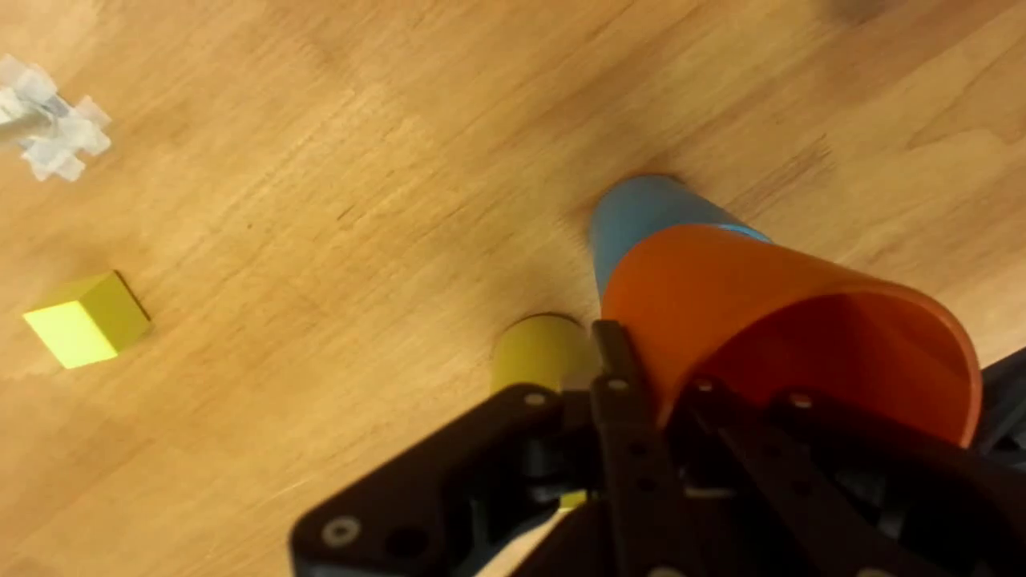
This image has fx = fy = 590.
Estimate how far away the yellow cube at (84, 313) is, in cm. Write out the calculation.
Physical span ~ 4.3 cm
Edge pixels: (63, 285), (116, 355)
Apparent span = sqrt((116 - 63)**2 + (355 - 285)**2) = 88 px
Distance from the camera = focal length * physical span / apparent span = 590 * 4.3 / 88 = 28.8 cm
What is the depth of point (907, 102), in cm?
29.2
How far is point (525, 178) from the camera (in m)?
0.294
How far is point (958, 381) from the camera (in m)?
0.142
